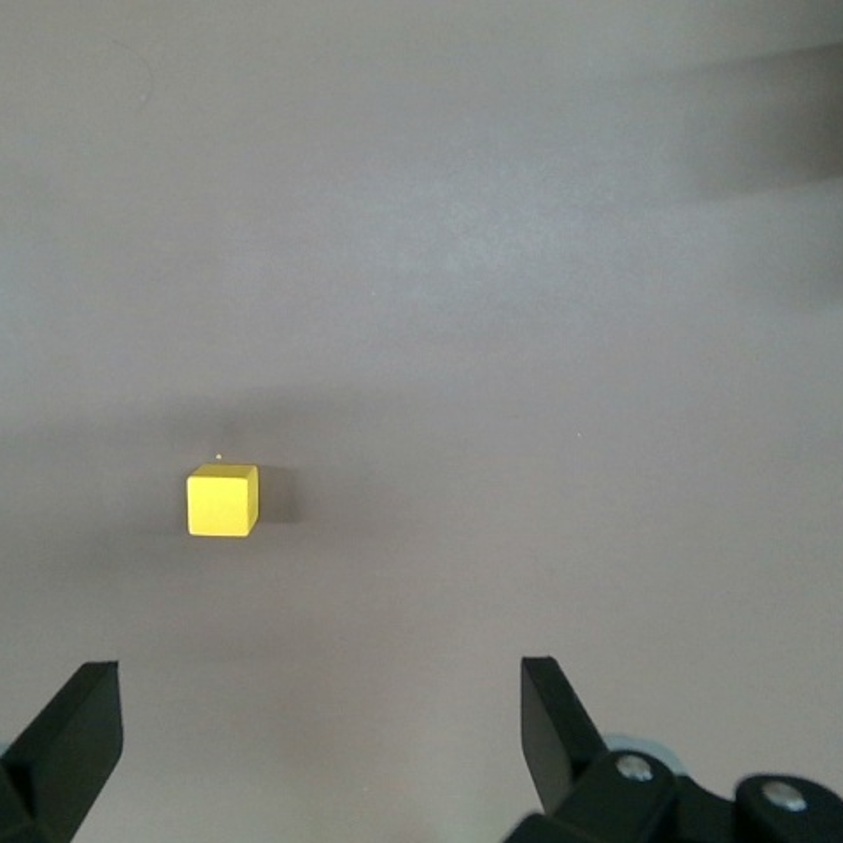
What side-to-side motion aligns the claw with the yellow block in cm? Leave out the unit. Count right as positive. -9.9
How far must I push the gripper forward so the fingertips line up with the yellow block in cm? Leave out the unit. 37.5
